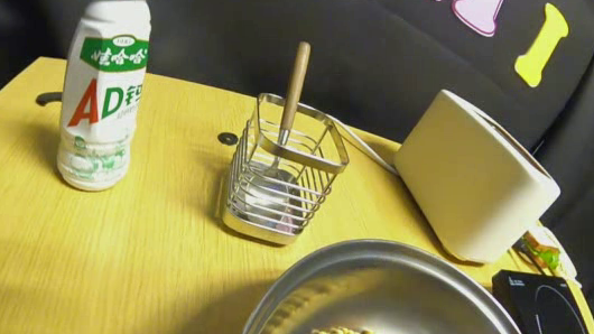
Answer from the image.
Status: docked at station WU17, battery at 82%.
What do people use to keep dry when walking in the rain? An umbrella
I want to know how far point (234,132) is from the camera. Answer in centimetres. Tell me briefly. About 44.8 centimetres.
Which one is farther, camera-wise: the wooden-handled utensil at (293,93) or the drink bottle at (101,85)? Answer in a sentence. I think the wooden-handled utensil.
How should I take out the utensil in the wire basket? Grip it by its handle and lift it straight up so the basket doesn't tip.
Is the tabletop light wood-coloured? Yes, it is
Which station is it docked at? It is docked at station WU17.
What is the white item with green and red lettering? A drink bottle
